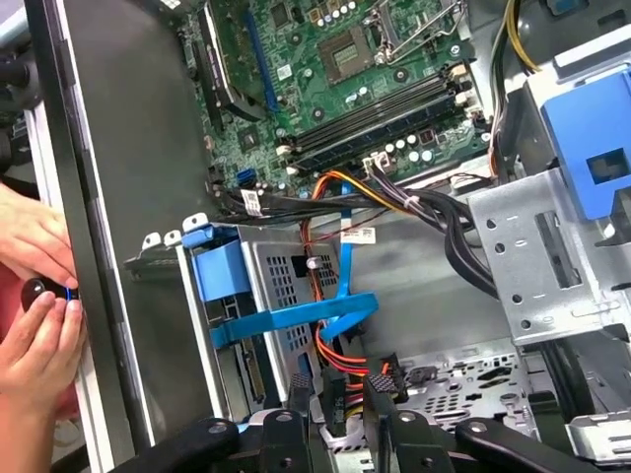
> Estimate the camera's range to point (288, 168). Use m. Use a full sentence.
Point (288, 168) has a depth from the camera of 0.328 m.
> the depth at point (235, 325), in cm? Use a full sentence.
Point (235, 325) lies at roughly 19.9 cm from the camera.
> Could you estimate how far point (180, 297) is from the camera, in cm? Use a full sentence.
The estimated depth of point (180, 297) from the camera is 29.7 cm.
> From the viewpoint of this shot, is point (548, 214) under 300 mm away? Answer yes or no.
Yes.
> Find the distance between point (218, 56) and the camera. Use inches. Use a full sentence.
Point (218, 56) has a depth from the camera of 11.8 in.
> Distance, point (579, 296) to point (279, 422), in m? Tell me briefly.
Straight-line distance, point (579, 296) to point (279, 422): 0.115 m.
